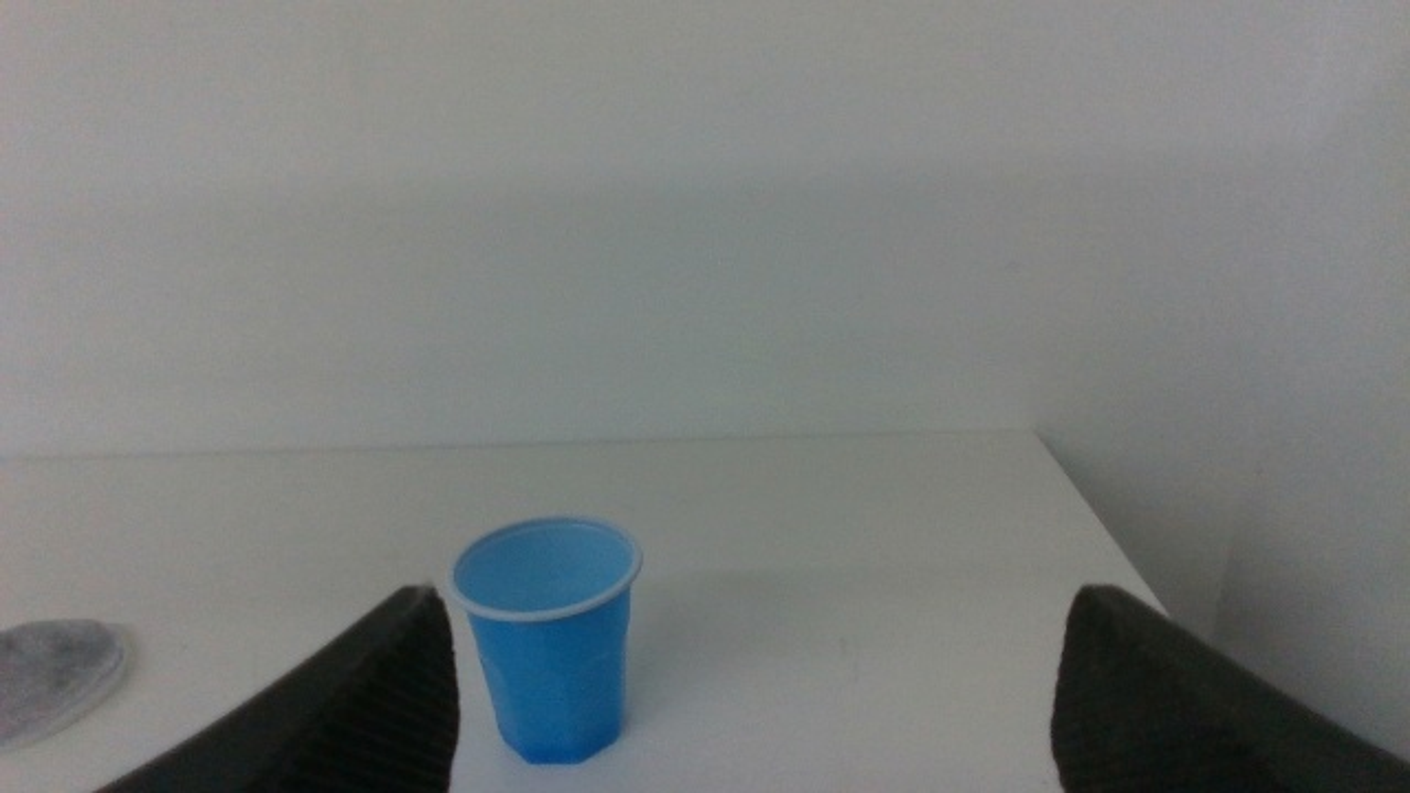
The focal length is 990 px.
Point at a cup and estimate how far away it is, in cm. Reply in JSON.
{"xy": [551, 639], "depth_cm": 34.9}
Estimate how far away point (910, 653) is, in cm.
44.2
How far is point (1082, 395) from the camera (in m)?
0.648
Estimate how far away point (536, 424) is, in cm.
65.6
